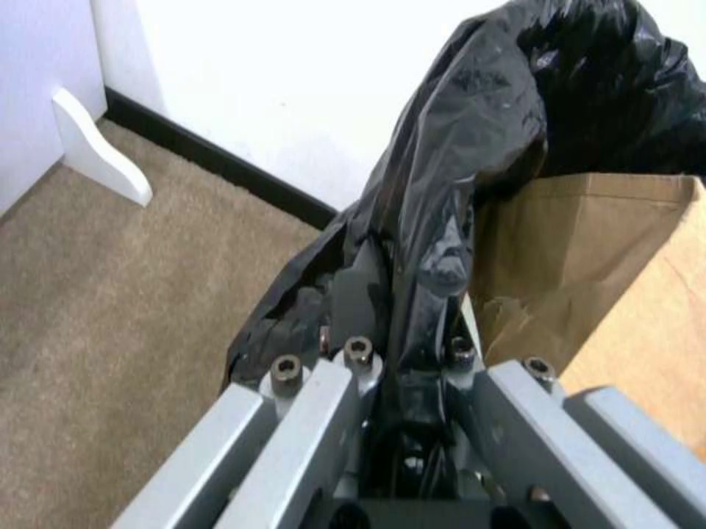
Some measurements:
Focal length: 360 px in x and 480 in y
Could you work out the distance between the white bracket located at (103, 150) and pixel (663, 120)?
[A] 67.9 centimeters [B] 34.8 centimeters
[A] 67.9 centimeters

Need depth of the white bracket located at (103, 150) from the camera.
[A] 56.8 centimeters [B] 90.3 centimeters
[A] 56.8 centimeters

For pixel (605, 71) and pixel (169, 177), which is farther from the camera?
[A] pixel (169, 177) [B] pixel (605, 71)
[A] pixel (169, 177)

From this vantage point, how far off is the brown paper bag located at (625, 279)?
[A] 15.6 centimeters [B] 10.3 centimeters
[B] 10.3 centimeters

